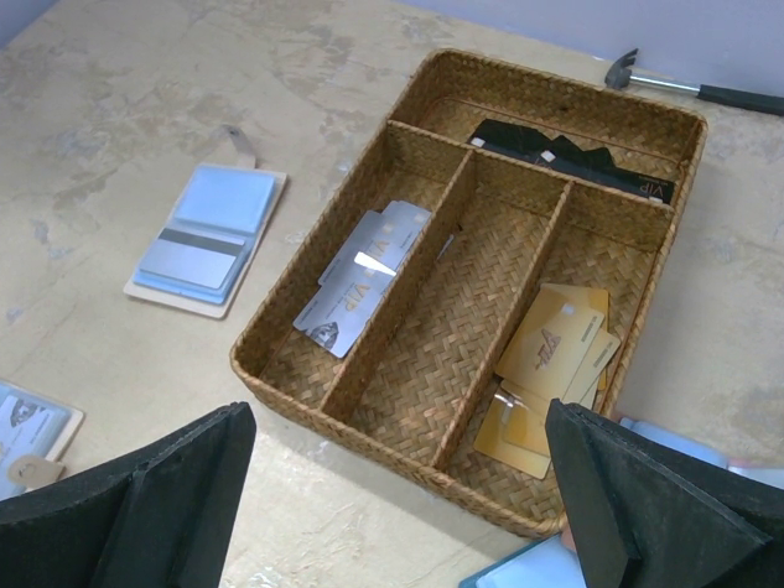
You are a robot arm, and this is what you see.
the wicker tray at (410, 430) distance from fingertips - 27 centimeters.
left or right from the fingertips to the grey credit card - Left.
the grey credit card depth value - 49 centimeters.
